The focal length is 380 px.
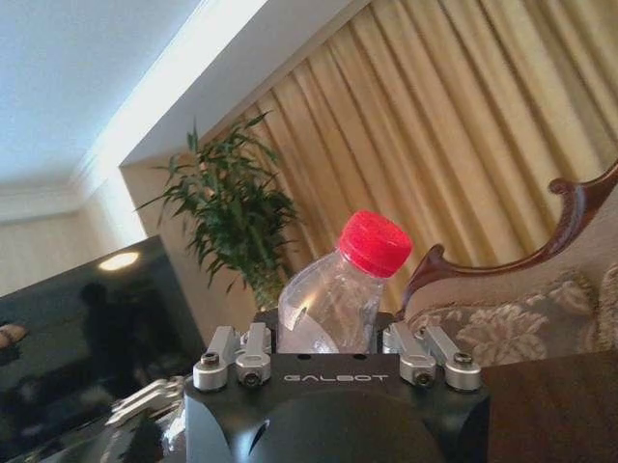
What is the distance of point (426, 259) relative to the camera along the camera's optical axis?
182.7 centimetres

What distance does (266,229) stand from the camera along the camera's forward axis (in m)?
2.26

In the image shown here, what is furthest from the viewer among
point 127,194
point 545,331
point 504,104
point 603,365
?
point 127,194

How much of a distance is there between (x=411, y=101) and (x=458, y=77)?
11.03 inches

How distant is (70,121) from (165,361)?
5.358ft

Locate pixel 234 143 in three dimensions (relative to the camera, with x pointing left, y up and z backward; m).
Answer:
(0.439, 0.565, -2.347)

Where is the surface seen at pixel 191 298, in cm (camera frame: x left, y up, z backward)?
(84.5, -48.3, -281.8)

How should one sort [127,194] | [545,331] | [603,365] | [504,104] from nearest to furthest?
[603,365] < [545,331] < [504,104] < [127,194]

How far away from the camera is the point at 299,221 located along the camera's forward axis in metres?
2.88

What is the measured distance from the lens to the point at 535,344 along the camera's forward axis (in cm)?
133.1

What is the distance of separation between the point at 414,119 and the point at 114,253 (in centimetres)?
207.6

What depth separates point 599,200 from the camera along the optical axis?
55.53 inches

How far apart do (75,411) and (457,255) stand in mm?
2461

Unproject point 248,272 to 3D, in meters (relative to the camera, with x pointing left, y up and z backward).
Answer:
(0.338, -0.232, -2.275)

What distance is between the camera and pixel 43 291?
232.3 cm

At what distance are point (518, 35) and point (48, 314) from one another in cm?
305.0

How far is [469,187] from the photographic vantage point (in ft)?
7.03

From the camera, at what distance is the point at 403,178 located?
7.769ft

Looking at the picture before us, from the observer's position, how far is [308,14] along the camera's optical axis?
6.647 feet

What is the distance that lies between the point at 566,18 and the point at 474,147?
0.69 meters

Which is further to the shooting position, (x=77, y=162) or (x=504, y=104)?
(x=77, y=162)

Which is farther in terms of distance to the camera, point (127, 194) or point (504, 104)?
point (127, 194)

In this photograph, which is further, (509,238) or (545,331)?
(509,238)
